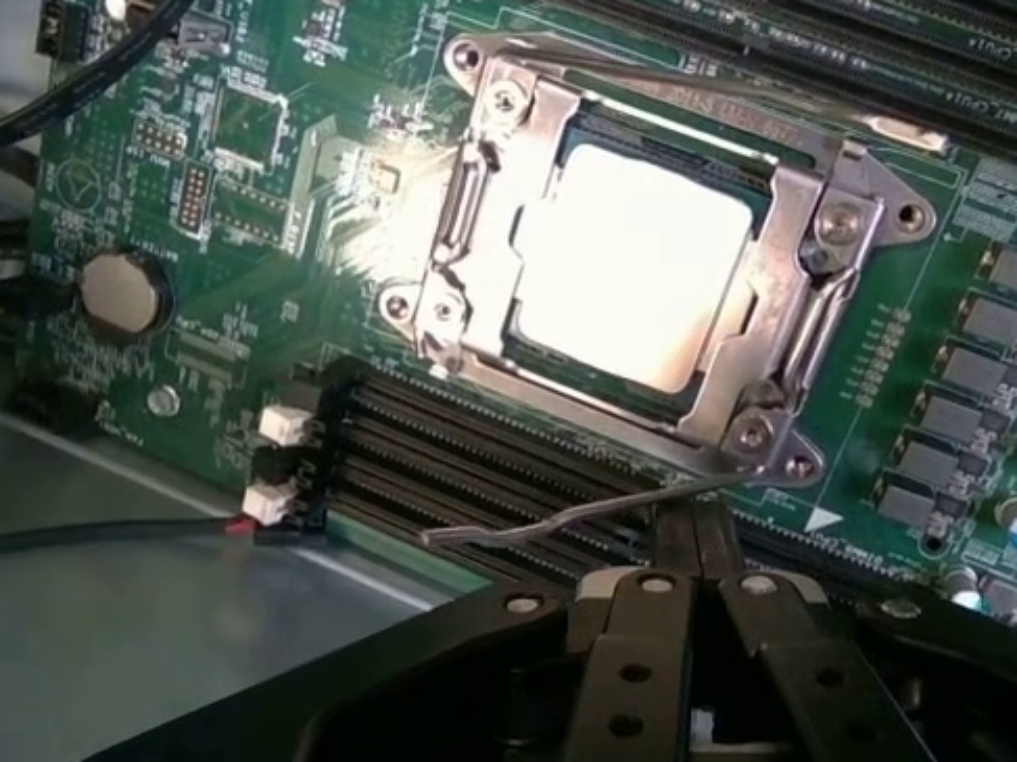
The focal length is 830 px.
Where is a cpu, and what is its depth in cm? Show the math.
Position in the image: (631, 268)
Edges: (521, 223), (720, 305)
Span in the image = sqrt((720 - 521)**2 + (305 - 223)**2) = 215 px
True span ~ 4.3 cm
Depth = focal length * true span / span in the image = 830 * 4.3 / 215 = 16.6 cm
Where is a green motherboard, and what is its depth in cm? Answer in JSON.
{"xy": [232, 153], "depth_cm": 18.3}
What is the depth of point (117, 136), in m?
0.187
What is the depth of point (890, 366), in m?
0.165
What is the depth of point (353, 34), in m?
0.171
